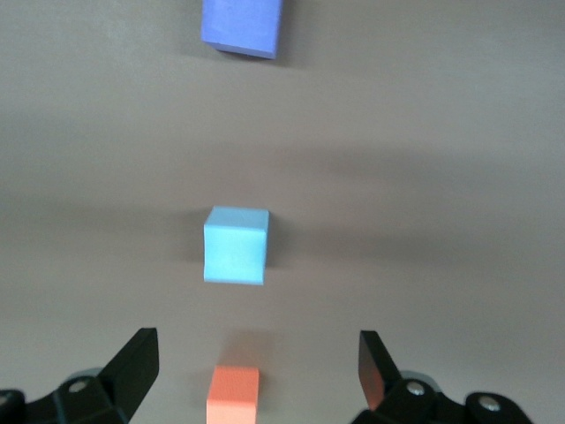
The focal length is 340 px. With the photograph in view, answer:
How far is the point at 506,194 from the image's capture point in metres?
0.388

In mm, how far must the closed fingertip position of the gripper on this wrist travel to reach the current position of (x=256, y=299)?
273

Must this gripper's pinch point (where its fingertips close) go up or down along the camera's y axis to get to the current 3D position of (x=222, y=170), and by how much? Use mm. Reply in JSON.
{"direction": "up", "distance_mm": 106}

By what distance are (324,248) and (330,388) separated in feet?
0.715

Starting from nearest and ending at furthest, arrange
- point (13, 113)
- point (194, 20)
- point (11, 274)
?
point (194, 20), point (13, 113), point (11, 274)

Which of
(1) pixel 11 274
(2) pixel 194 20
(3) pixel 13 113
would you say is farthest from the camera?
(1) pixel 11 274

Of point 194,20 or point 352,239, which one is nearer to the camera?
point 194,20

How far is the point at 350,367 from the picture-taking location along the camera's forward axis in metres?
0.468

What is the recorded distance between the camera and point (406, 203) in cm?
39.0

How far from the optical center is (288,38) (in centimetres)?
33.3

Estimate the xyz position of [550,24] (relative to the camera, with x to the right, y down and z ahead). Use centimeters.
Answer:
(25.9, -18.4, 33.1)

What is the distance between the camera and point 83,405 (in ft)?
0.319

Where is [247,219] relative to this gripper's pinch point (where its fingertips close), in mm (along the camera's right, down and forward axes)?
(-28, -53, 198)

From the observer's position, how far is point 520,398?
0.491 m

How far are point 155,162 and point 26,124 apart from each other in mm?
138

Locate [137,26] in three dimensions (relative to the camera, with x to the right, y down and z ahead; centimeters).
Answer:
(-14.3, -18.0, 32.7)

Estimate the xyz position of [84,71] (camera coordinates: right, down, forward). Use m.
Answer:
(-0.201, -0.142, 0.340)

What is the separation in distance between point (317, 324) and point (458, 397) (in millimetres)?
245

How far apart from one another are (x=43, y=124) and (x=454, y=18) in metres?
0.430

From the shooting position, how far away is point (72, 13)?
32.3cm

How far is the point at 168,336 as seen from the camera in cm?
44.8

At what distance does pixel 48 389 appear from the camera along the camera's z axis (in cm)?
47.4

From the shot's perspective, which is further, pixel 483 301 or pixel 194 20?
pixel 483 301

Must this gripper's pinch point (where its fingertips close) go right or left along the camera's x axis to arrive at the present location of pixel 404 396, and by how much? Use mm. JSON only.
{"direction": "right", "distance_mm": 47}

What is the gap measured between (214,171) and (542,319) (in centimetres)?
46.1

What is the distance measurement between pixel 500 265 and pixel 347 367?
238 mm

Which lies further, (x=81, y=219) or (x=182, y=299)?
(x=182, y=299)
